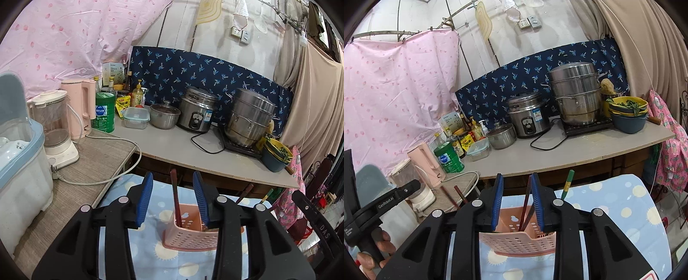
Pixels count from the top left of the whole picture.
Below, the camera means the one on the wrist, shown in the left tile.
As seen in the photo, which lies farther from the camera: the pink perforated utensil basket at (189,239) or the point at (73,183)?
The point at (73,183).
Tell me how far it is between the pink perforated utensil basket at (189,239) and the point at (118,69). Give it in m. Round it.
1.06 m.
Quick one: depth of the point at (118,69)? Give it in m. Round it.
0.84 m.
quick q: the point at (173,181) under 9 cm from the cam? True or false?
False.
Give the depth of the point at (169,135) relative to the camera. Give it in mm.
728 mm.
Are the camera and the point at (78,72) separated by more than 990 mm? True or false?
False.
